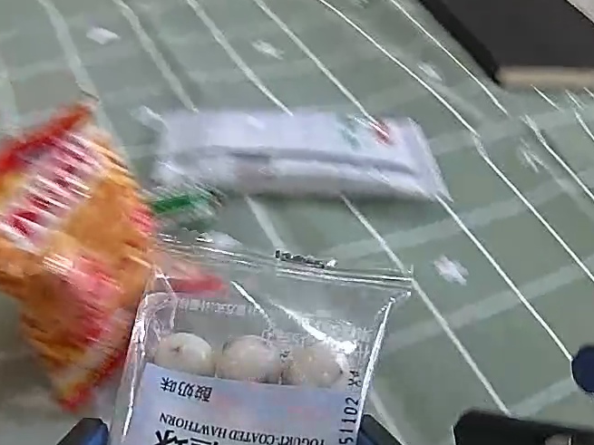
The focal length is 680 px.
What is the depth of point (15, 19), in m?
0.430
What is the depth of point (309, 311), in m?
0.159
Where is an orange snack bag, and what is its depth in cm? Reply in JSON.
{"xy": [50, 220], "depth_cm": 23.2}
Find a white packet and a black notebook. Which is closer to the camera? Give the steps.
White packet: pixel (332, 155), depth ≈ 32.8 cm
Black notebook: pixel (513, 24), depth ≈ 45.0 cm
Depths: 32.8 < 45.0
Answer: white packet
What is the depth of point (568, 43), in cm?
44.2
